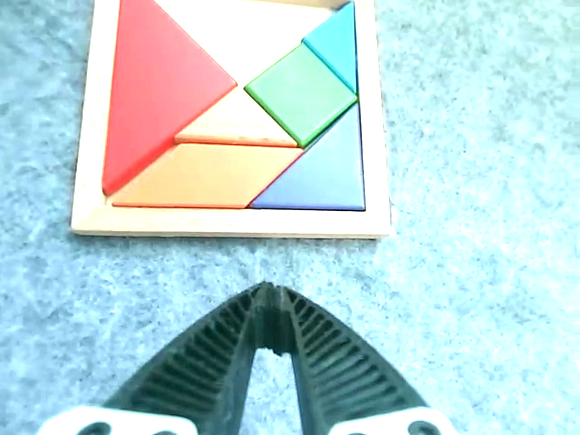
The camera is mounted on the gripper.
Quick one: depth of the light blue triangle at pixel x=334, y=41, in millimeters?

Roughly 187 millimeters

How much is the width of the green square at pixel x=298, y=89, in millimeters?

Roughly 36 millimeters

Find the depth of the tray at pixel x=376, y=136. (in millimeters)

Roughly 180 millimeters

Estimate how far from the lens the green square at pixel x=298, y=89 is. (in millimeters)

Roughly 177 millimeters

